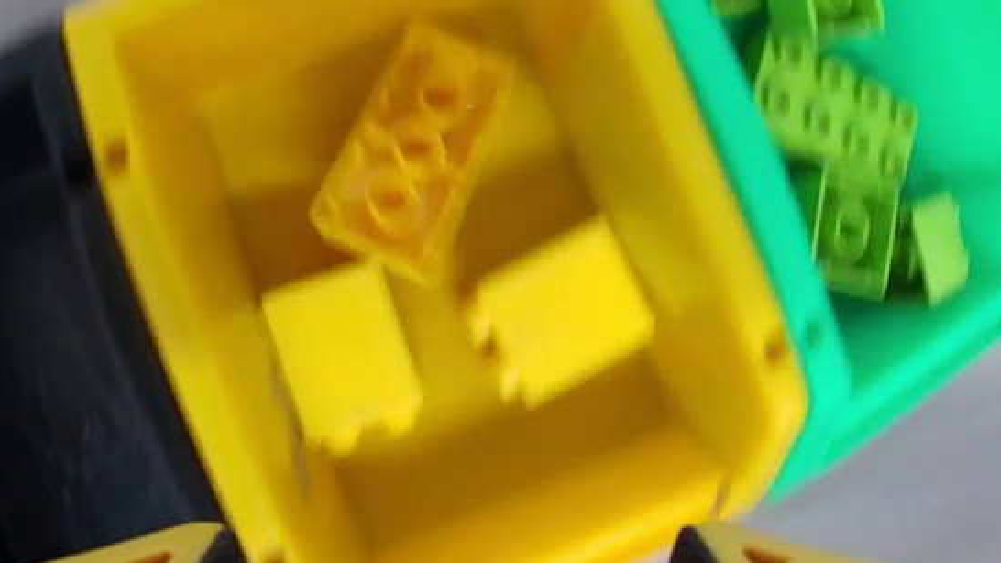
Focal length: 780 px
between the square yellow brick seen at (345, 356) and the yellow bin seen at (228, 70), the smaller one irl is the square yellow brick.
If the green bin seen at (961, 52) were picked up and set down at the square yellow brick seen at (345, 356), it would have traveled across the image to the left.
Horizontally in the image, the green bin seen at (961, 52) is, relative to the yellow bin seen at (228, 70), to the right.
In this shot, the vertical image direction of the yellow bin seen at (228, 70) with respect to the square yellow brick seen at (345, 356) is up.
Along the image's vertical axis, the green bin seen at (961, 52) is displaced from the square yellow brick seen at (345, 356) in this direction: up.
